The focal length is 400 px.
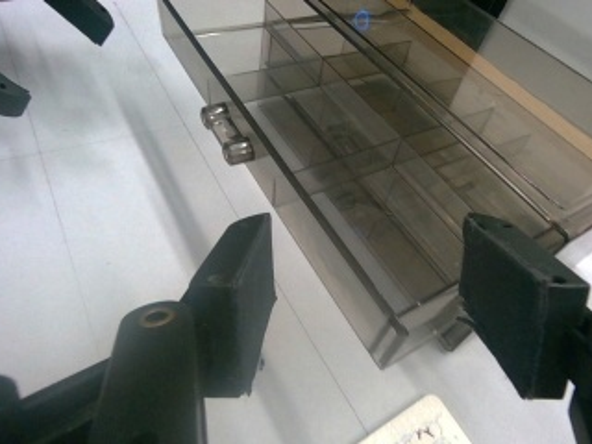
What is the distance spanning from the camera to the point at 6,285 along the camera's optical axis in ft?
0.69

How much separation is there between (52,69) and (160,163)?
13.0 cm

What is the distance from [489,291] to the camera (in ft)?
0.27

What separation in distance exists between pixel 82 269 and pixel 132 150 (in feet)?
0.31

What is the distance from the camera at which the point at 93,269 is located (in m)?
0.22

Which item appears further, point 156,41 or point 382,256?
point 156,41

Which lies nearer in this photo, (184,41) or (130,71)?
(184,41)

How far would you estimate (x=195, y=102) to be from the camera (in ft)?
1.05

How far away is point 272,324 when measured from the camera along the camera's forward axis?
212 mm

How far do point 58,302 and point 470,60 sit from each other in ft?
0.91

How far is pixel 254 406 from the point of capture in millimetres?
186

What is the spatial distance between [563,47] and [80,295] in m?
1.85

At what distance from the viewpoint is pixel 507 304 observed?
0.249 ft

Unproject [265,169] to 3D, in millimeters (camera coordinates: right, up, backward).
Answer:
(-12, 21, -164)

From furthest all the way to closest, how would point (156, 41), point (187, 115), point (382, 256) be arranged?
point (156, 41) > point (187, 115) > point (382, 256)

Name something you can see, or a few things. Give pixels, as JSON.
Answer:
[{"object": "box", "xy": [385, 185]}, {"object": "small clear handle", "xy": [226, 134]}]

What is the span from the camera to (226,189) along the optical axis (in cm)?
26.8

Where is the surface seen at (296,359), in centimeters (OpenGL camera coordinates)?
(0.1, -6.9, -20.2)
